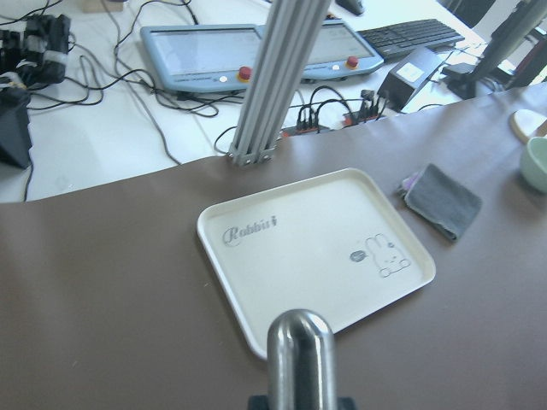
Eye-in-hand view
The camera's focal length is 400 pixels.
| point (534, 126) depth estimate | 92.8 centimetres |
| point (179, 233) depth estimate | 52.0 centimetres |
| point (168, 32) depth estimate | 91.2 centimetres |
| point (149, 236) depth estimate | 50.5 centimetres |
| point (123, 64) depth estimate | 84.0 centimetres |
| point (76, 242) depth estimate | 47.5 centimetres |
